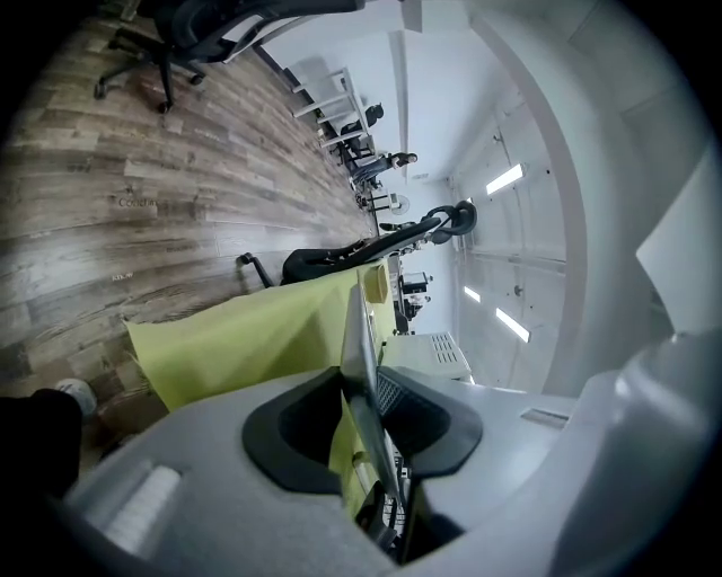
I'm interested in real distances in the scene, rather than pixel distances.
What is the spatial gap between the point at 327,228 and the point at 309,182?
610 millimetres

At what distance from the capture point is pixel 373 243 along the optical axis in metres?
0.56

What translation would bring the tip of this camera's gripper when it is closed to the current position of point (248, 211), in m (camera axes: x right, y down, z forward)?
(-0.734, -0.547, 0.843)

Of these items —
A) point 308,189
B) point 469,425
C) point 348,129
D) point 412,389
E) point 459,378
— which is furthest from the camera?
point 348,129

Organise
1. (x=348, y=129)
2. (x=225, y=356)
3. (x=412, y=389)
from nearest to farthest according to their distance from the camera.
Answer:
(x=412, y=389), (x=225, y=356), (x=348, y=129)

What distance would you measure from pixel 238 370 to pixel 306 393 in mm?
72

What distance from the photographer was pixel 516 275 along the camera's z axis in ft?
9.64

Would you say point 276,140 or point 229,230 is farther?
point 276,140

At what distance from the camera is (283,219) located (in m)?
1.31

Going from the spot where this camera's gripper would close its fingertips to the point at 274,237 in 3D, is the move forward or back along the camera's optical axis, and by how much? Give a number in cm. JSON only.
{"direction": "forward", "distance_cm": 108.5}

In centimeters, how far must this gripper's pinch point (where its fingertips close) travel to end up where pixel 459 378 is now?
42.5

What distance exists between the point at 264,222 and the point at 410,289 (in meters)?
2.57

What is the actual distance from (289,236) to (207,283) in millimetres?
828

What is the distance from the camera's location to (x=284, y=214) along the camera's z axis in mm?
1322

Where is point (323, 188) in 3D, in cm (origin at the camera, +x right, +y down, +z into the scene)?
(-48.8, -131.9, 209.2)

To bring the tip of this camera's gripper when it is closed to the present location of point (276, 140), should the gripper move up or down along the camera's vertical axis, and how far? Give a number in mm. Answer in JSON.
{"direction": "up", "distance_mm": 1385}

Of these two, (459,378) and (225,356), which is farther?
(459,378)

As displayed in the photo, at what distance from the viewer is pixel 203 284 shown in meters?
0.65

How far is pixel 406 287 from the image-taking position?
3.03 m

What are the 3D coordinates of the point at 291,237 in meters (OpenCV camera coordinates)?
(-0.589, -0.429, 1.397)

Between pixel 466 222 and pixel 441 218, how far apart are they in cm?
12.4

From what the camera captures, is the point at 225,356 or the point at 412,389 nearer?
the point at 412,389

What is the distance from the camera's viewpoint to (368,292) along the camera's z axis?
0.51 metres

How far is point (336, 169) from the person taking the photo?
8.657 ft

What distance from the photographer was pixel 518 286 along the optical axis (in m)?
2.33

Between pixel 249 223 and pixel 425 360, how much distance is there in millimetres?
1215

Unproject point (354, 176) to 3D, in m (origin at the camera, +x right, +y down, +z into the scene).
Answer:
(-0.102, -2.397, 3.334)
